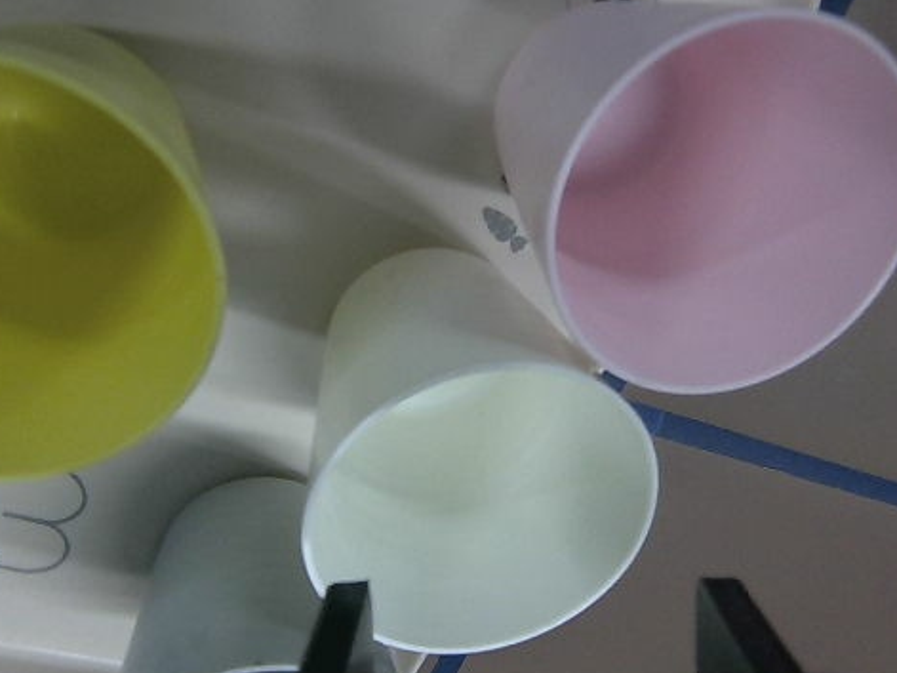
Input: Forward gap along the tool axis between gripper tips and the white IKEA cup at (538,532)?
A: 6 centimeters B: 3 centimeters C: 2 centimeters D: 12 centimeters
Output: A
